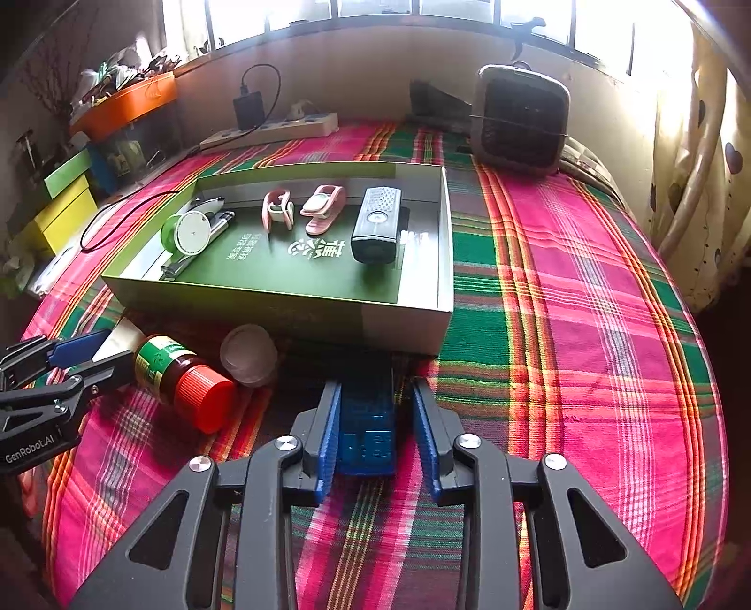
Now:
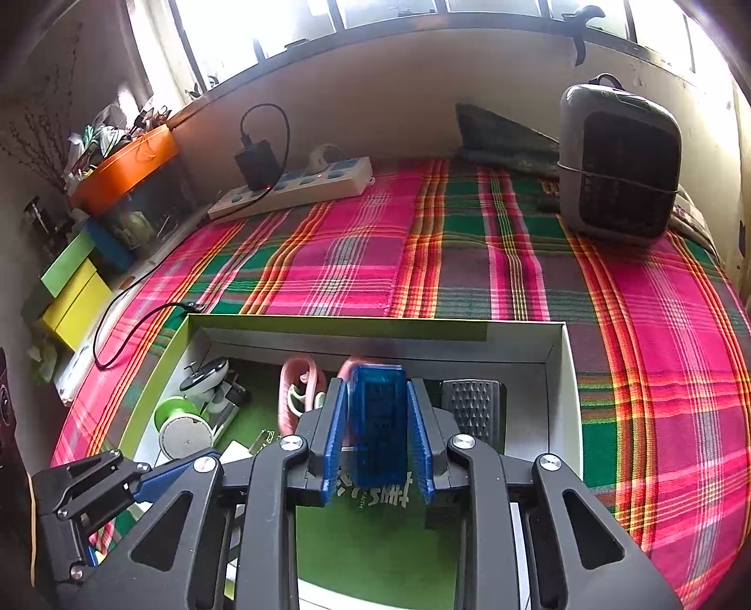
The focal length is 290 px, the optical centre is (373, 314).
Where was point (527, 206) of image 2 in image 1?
[450, 148]
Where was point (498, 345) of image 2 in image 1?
[405, 181]
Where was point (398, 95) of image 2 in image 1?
[368, 71]
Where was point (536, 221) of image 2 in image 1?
[453, 155]
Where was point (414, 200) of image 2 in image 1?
[366, 139]
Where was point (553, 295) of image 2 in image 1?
[453, 183]
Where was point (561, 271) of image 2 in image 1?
[462, 175]
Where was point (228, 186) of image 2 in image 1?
[218, 128]
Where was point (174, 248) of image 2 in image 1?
[163, 172]
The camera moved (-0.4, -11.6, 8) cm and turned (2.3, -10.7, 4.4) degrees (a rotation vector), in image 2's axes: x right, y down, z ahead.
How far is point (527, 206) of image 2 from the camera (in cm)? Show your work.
In image 1: (450, 148)
Lens distortion: too large to triangulate
Depth by eye ≈ 24.3 cm
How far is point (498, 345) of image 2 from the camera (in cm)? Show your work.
In image 1: (405, 181)
Lens distortion: too large to triangulate
Depth by eye ≈ 13.1 cm
